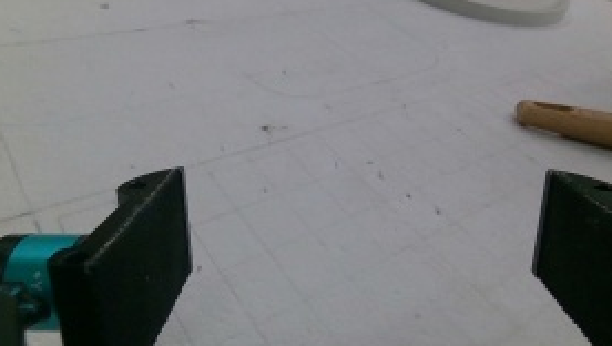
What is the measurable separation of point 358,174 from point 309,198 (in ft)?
0.100

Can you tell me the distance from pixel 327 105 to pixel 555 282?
7.21 inches

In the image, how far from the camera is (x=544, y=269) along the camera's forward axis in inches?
3.99

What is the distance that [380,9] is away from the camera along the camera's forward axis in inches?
15.63

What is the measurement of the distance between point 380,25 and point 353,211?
21.6cm

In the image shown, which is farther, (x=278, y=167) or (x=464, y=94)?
(x=464, y=94)

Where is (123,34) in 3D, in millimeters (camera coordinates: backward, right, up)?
(-292, -110, 83)

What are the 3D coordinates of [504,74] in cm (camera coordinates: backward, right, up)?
(-33.8, 14.1, 7.0)

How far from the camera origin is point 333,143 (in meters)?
0.239

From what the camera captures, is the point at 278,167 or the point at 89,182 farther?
the point at 278,167

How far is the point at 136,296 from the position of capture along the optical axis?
0.080 metres

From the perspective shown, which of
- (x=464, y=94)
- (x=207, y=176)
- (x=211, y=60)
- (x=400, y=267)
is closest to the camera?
(x=400, y=267)

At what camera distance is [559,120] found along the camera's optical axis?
10.81 inches

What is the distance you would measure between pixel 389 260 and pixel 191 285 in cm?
7.4

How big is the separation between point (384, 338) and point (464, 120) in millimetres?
161

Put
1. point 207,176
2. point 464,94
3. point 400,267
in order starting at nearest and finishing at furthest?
point 400,267 → point 207,176 → point 464,94

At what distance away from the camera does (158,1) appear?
1.104ft

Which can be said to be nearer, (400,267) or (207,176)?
(400,267)

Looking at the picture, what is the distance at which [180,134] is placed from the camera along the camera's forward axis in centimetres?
22.4

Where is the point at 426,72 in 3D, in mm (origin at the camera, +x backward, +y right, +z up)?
(-319, 81, 67)

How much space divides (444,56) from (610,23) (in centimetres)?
26.9

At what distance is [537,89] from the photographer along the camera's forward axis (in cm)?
32.8

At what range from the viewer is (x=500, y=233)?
206mm
